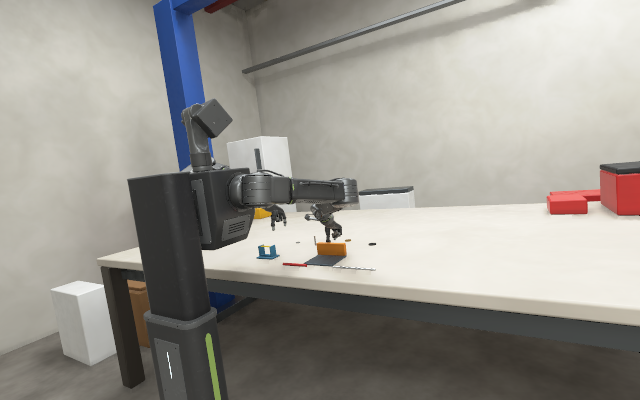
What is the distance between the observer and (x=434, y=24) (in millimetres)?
4074

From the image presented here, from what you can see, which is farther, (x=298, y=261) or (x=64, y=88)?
(x=64, y=88)

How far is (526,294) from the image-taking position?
0.874m

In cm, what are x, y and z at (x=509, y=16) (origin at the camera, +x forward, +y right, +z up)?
(367.6, 214.4, 207.6)

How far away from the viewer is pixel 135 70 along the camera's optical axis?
383.4 centimetres

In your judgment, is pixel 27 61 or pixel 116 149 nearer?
pixel 27 61

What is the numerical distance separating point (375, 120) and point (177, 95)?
2733mm

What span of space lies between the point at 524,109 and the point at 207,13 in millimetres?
4494

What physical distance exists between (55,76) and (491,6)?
469.9 centimetres

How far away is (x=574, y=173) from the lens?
3591 mm

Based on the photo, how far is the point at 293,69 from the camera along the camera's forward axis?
17.041 feet

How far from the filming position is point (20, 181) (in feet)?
9.491

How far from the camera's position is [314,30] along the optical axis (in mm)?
4910

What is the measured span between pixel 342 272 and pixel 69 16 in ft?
12.947

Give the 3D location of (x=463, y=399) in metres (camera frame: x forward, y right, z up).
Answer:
(1.650, 0.729, -1.013)

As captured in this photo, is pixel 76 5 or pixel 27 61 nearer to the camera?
pixel 27 61

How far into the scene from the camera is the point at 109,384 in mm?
2137

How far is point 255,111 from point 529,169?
416.0 cm

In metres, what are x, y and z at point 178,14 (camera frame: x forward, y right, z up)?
(2.771, -1.207, 1.582)

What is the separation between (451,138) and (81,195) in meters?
4.264

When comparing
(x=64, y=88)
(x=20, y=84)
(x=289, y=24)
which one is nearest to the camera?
(x=20, y=84)

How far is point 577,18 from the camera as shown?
11.114 feet

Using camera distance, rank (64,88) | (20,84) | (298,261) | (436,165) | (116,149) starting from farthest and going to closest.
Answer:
(436,165)
(116,149)
(64,88)
(20,84)
(298,261)
